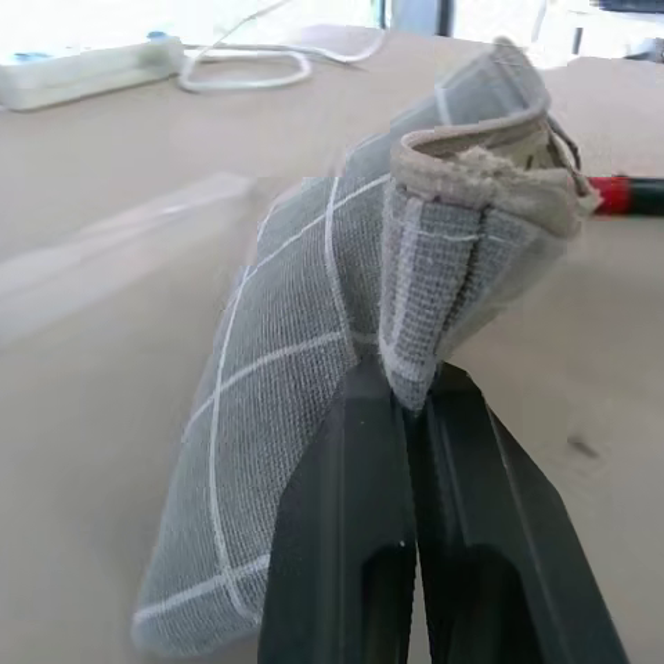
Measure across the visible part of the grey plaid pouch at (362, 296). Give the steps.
Actual size: about 14.1 cm
Edge pixels: (152, 558), (539, 78)
Size in the image = sqrt((539 - 152)^2 + (558 - 78)^2) = 617 px
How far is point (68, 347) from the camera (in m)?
0.189
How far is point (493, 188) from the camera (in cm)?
6.3
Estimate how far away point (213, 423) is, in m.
0.119
